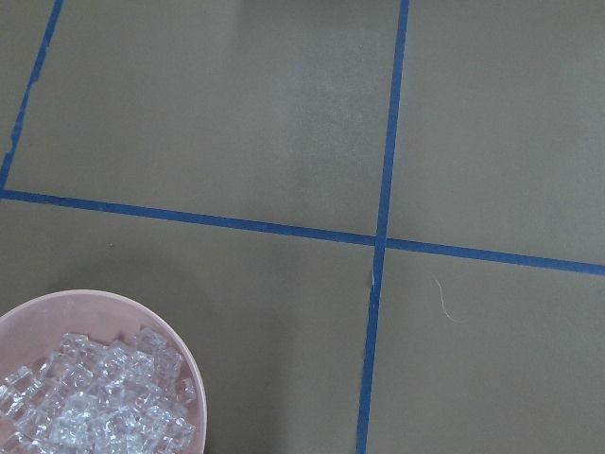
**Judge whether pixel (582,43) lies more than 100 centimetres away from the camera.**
no

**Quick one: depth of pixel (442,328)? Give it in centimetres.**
42.5

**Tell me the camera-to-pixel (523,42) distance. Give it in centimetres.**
49.8

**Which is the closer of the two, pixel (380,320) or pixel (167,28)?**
pixel (380,320)

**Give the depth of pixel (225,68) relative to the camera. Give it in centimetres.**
49.2

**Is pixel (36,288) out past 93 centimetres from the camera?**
no

